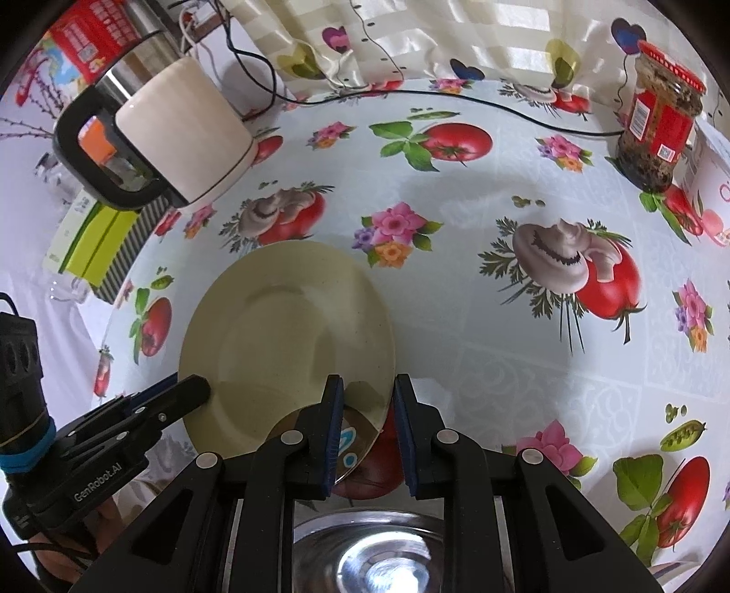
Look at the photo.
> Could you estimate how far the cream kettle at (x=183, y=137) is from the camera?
8.4 inches
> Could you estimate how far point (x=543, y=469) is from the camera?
2.2 inches
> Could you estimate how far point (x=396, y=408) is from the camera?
4.1 inches
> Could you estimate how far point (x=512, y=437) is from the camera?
4.7 inches
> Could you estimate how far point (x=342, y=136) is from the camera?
10.2 inches
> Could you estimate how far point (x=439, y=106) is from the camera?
9.4 inches
